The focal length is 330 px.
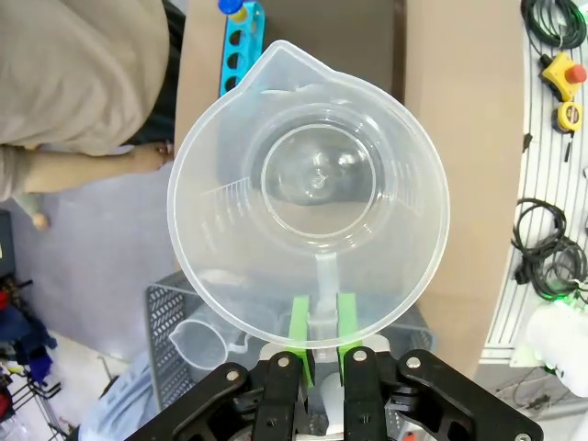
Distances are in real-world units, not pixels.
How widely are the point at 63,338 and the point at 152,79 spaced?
2429 millimetres

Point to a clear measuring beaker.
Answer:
(310, 183)

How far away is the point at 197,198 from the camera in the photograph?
125mm

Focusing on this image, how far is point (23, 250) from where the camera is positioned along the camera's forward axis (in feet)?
6.375

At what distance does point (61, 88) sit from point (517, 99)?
0.709 meters

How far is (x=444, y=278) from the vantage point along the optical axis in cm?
52.2

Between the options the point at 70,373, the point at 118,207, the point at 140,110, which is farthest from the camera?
the point at 70,373

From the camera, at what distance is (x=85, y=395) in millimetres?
2125

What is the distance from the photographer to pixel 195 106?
1.757 ft

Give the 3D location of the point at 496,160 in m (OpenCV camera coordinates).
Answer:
(0.324, -0.106, 0.466)

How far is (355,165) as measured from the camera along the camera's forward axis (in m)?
0.183

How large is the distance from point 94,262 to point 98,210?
33.6cm

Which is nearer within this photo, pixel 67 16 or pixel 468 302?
pixel 67 16

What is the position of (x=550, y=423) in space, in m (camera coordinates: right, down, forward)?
(1.590, 1.234, 1.361)

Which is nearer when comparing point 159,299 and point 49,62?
point 49,62

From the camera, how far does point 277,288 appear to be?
150mm

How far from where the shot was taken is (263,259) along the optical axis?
16.4 centimetres

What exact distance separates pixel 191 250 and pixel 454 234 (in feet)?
1.594
